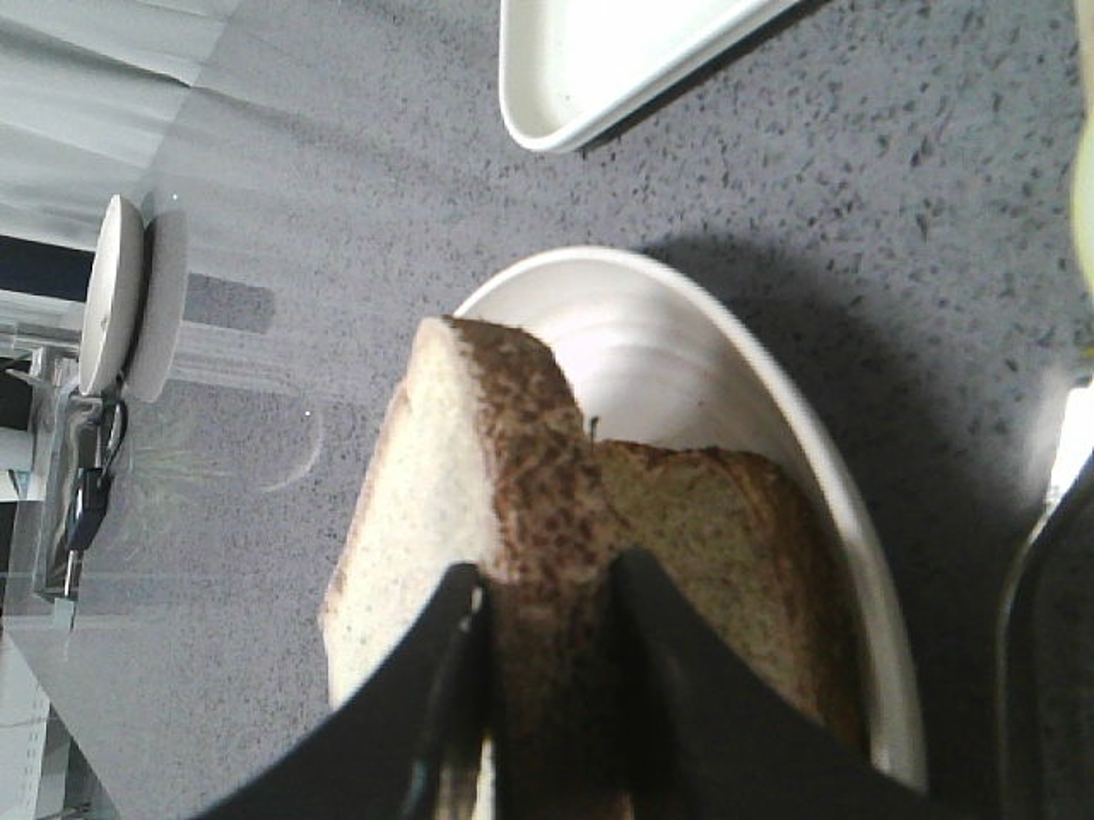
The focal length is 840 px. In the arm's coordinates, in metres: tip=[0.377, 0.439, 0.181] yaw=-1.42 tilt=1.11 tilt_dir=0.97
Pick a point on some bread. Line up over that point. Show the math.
Bread: at (723, 520)
Going straight down, the gripper lands at: (774, 623)
Offset right in the picture ~ -0.007 m
Offset up in the picture ~ 0.018 m
Picture right, in the arm's axes = (cos(yaw), sin(yaw)) = (cos(-1.42), sin(-1.42)) = (0.150, -0.989)
Picture up, in the arm's axes = (-sin(yaw), cos(yaw)) = (0.989, 0.150)
Move = offset right * picture right + offset up * picture up = -0.007 * (0.150, -0.989) + 0.018 * (0.989, 0.150) = (0.017, 0.010) m
New position = tip + move = (0.377, 0.439) + (0.017, 0.010) = (0.394, 0.449) m
Length of the move = sqrt(0.017**2 + 0.010**2) = 0.01972 m
Lined up already (within 0.02 m)? 0.01972 < 0.02, so yes
